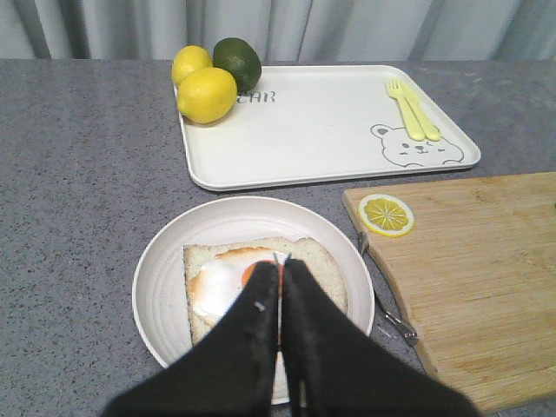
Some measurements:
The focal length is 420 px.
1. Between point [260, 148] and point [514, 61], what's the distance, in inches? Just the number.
23.6
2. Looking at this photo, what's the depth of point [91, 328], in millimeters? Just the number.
336
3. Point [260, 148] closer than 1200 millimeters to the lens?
Yes
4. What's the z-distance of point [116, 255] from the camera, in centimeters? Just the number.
39.0
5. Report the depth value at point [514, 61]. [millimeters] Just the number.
831
